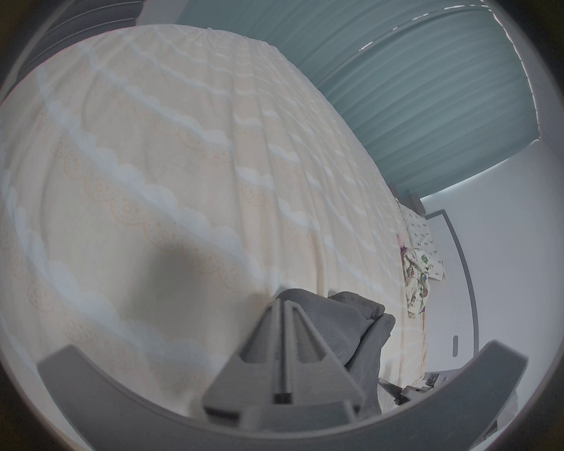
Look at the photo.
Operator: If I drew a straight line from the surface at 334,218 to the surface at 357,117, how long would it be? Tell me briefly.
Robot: The distance separating the surface at 334,218 and the surface at 357,117 is roughly 1.410 m.
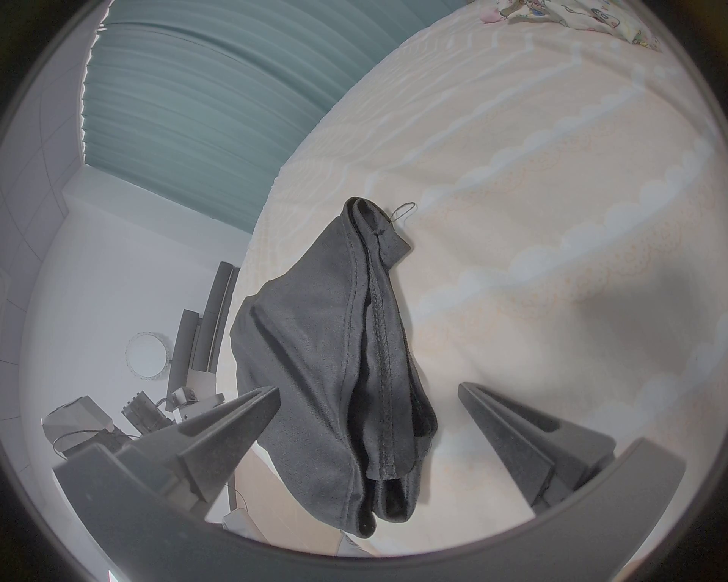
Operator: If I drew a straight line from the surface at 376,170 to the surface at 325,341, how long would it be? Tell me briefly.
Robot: The distance separating the surface at 376,170 and the surface at 325,341 is roughly 0.185 m.
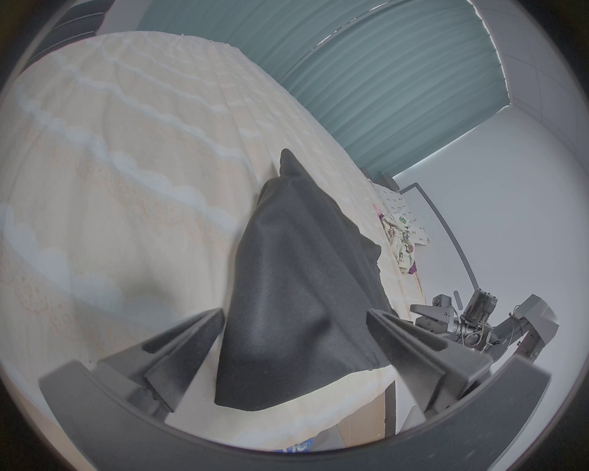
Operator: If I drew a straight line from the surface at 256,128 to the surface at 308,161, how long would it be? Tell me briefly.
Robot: The distance separating the surface at 256,128 and the surface at 308,161 is roughly 0.141 m.
